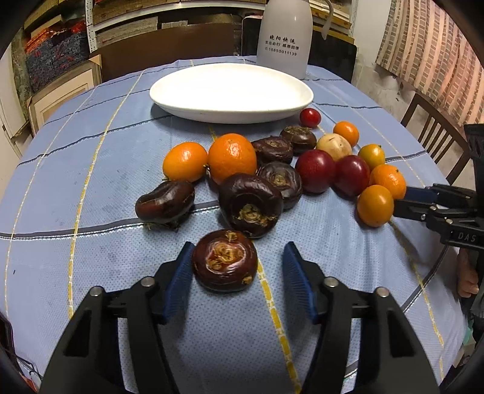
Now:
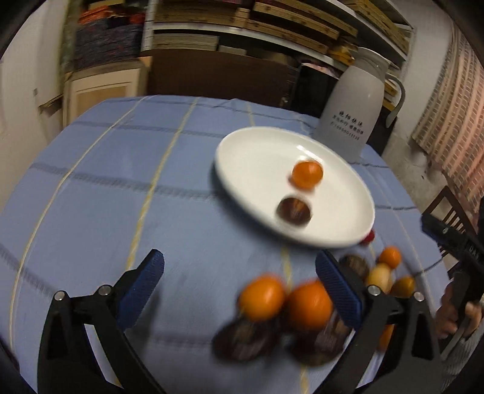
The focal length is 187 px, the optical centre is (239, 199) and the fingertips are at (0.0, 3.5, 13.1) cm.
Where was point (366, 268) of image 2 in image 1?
[311, 136]
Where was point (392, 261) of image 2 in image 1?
[347, 132]
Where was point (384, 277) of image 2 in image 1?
[334, 140]
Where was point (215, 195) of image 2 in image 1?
[158, 118]
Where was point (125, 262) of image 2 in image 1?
[86, 179]
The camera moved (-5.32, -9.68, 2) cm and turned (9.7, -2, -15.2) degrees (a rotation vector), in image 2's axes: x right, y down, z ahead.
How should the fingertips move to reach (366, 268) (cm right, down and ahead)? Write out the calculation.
Match in image 1: (311, 136)
Lens distortion: too large to triangulate
Depth ~ 17.1 cm
Right of the camera ~ 15.0 cm
Down from the camera ~ 8.2 cm
Offset = (right, down, depth) - fingertips = (15.0, 8.2, 17.1) - (0.0, 3.5, 13.1) = (15.0, 4.7, 4.0) cm
Would closing now pinch that exact spot? no
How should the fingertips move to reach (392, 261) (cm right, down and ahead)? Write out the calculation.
Match in image 1: (347, 132)
Lens distortion: too large to triangulate
Depth ~ 18.0 cm
Right of the camera ~ 20.9 cm
Down from the camera ~ 8.4 cm
Offset = (right, down, depth) - fingertips = (20.9, 8.4, 18.0) - (0.0, 3.5, 13.1) = (20.9, 4.9, 4.9) cm
Would closing now pinch that exact spot? no
